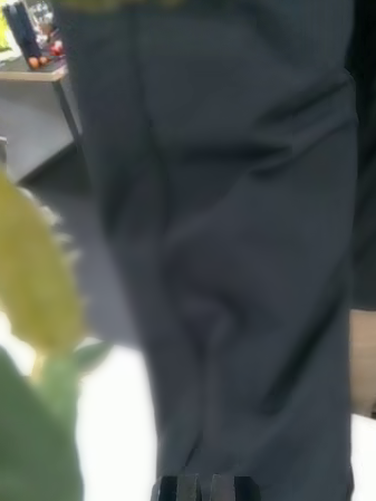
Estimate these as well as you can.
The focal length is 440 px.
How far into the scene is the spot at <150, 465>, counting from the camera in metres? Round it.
0.4

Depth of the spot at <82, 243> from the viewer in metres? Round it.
2.0

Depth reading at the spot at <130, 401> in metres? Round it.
0.5

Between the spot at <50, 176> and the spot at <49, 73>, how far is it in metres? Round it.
1.0

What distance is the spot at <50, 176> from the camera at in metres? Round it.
2.6

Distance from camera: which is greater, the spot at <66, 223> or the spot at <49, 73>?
spot at <66, 223>

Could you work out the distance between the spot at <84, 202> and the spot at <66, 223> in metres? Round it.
0.2

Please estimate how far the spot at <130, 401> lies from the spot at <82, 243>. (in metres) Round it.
1.6

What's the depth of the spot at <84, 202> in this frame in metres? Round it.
2.3

